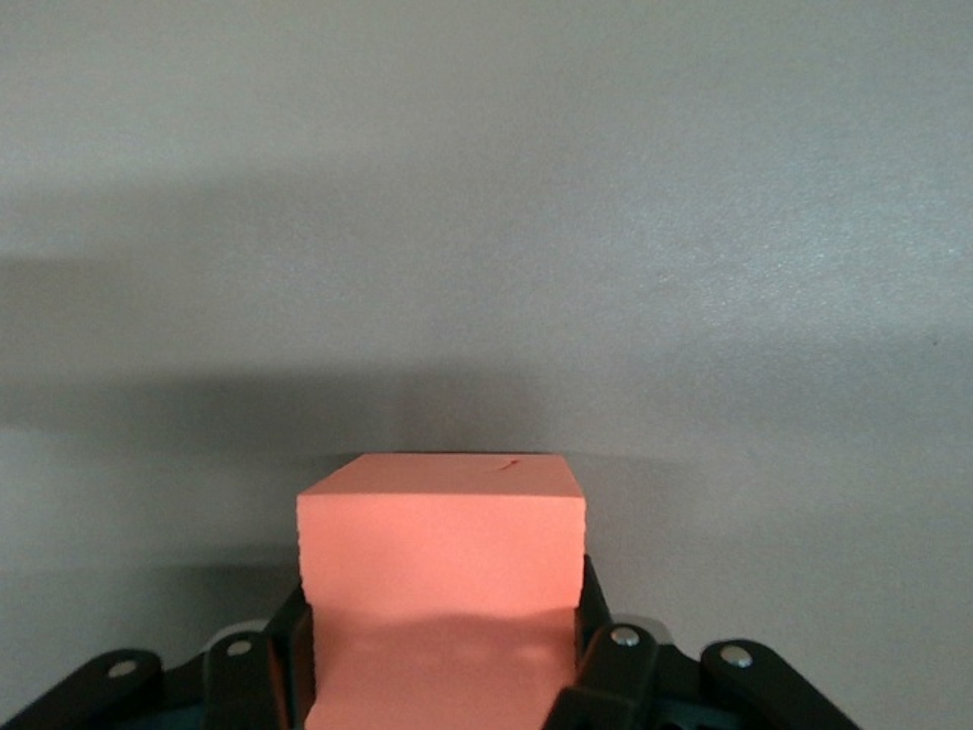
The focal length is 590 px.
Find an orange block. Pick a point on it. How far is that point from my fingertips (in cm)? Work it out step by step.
Where the fingertips would meet: pixel (451, 581), depth ≈ 16.4 cm
Orange block: pixel (444, 558), depth ≈ 12.5 cm
Forward = object depth − fingertip depth = 12.5 − 16.4 = -3.9 cm
Right of the fingertips ≈ 0.1 cm
Down from the fingertips ≈ -1.9 cm
Total distance = √(forward² + right² + down²) = √((-3.9)² + 0.1² + (-1.9)²) = 4.3 cm
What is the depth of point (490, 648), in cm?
12.7
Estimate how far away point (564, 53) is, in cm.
18.7
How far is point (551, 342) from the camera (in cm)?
19.3
